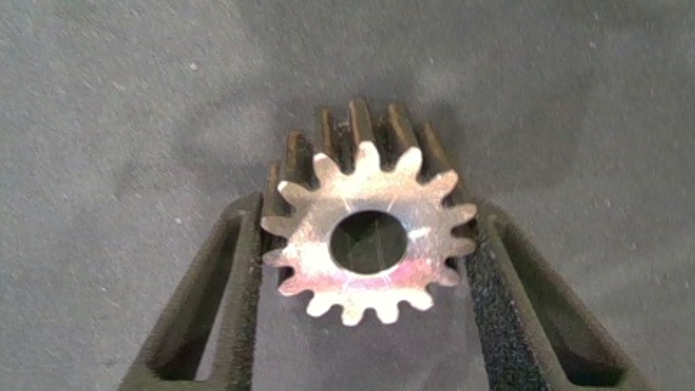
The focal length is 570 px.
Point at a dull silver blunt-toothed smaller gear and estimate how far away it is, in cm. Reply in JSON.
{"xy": [362, 212], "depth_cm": 11.6}
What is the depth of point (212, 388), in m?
0.07
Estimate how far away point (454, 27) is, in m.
0.11
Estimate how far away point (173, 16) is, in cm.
10.9
